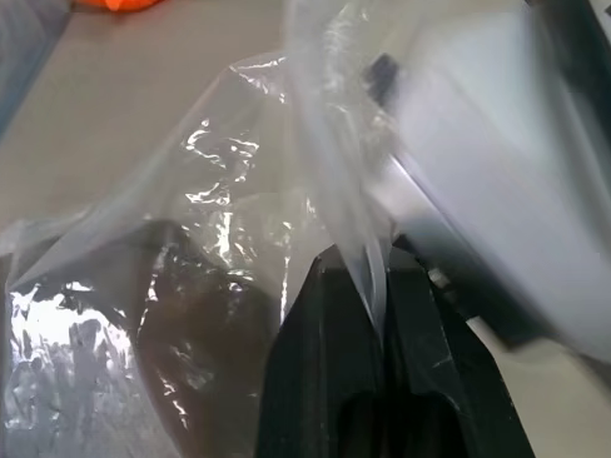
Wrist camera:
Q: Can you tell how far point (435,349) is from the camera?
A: I'd say 6.2 cm.
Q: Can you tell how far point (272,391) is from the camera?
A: I'd say 6.1 cm.
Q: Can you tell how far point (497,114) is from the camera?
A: I'd say 6.9 cm.
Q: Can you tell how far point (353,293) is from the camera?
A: I'd say 7.0 cm.
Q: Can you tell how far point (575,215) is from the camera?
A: I'd say 6.5 cm.
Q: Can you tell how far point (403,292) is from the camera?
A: I'd say 7.0 cm.
